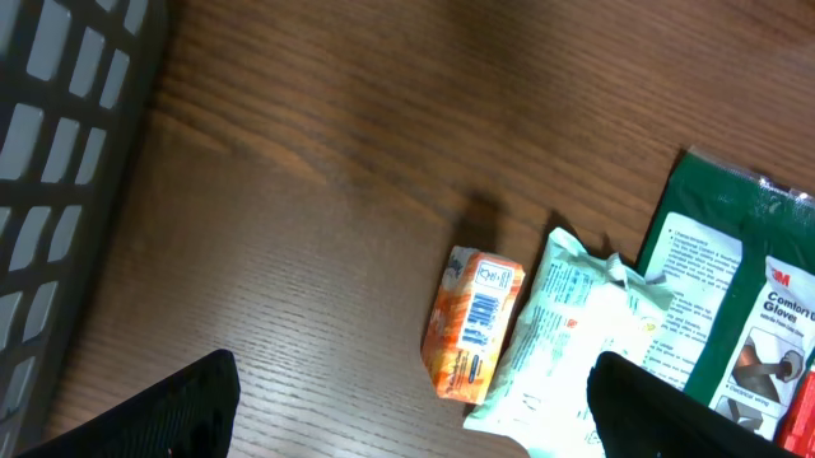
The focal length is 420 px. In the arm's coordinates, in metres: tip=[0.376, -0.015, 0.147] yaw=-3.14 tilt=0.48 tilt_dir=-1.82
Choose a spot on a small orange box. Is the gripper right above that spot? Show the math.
Small orange box: pixel (481, 279)
Going straight down, the gripper lands at: (376, 285)
Gap right in the image ≈ 0.049 m
Gap up in the image ≈ 0.010 m
Image right, in the arm's axes = (cos(yaw), sin(yaw)) = (cos(-3.14), sin(-3.14)) = (-1.000, -0.002)
Image up, in the arm's axes = (-sin(yaw), cos(yaw)) = (0.002, -1.000)
Move = gap right · image right + gap up · image up = 0.049 · (-1.000, -0.002) + 0.010 · (0.002, -1.000) = (-0.049, -0.010) m
Goal = tip + move = (0.376, -0.015) + (-0.049, -0.010) = (0.327, -0.025) m
Distance to move = √((-0.049)² + (-0.010)²) = 0.050 m
Lined up (within 0.02 m)? 0.050 ≥ 0.02, so no
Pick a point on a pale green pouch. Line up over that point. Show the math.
Pale green pouch: pixel (592, 313)
Going straight down, the gripper lands at: (376, 285)
Gap right in the image ≈ 0.121 m
Gap up in the image ≈ -0.012 m
Image right, in the arm's axes = (cos(yaw), sin(yaw)) = (cos(-3.14), sin(-3.14)) = (-1.000, -0.002)
Image up, in the arm's axes = (-sin(yaw), cos(yaw)) = (0.002, -1.000)
Move = gap right · image right + gap up · image up = 0.121 · (-1.000, -0.002) + (-0.012) · (0.002, -1.000) = (-0.121, 0.012) m
Goal = tip + move = (0.376, -0.015) + (-0.121, 0.012) = (0.255, -0.003) m
Distance to move = √((-0.121)² + 0.012²) = 0.122 m
Lined up before the move (within 0.02 m)? 0.122 ≥ 0.02, so no
